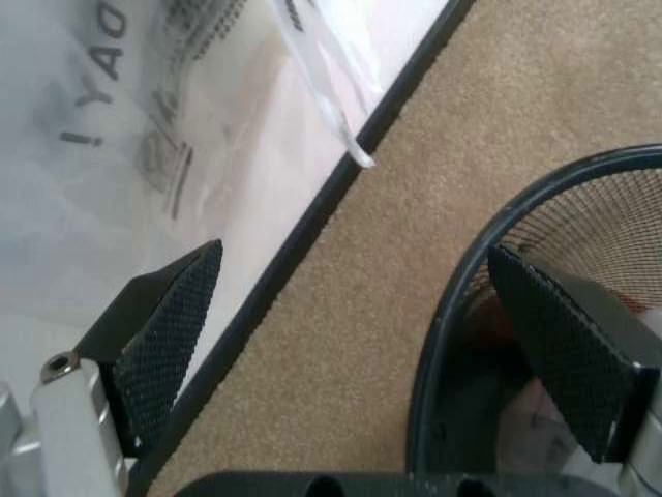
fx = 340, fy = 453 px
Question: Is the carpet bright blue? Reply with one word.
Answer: No

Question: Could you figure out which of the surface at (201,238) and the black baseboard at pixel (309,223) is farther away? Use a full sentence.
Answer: Comparing the black baseboard at pixel (309,223) and the surface at (201,238), the more distant object is the black baseboard at pixel (309,223).

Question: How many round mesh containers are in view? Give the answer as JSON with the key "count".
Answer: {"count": 1}

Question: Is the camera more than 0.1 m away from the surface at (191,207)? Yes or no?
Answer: yes

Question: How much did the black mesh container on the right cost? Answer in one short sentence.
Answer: The photo doesn't show what it cost, so I can't tell.

